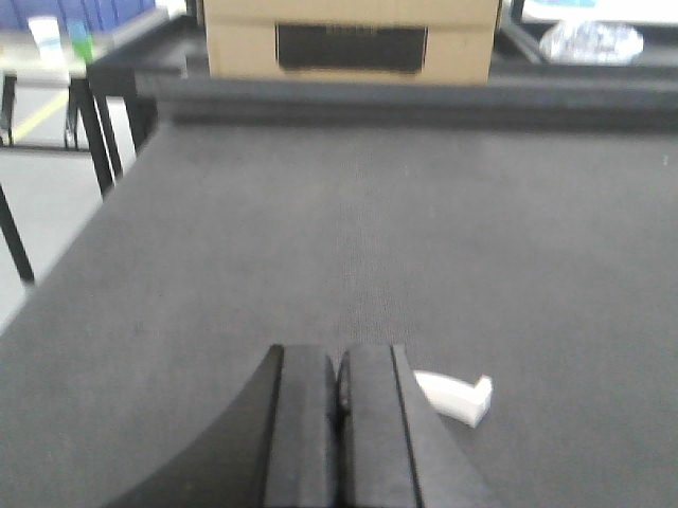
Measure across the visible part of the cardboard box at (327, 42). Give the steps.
True size ≈ 46.4 cm
Endpoints: (208, 42), (493, 42)
Apparent size = 493 - 208 = 285 px
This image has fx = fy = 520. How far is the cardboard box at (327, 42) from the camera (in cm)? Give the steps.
Distance = focal length * true size / apparent size = 520 * 46.4 / 285 = 84.7 cm
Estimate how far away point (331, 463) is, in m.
0.078
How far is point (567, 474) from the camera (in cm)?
37.6
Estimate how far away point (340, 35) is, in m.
0.843
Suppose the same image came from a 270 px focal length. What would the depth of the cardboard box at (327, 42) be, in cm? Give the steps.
Distance = focal length * true size / apparent size = 270 * 46.4 / 285 = 44.0 cm
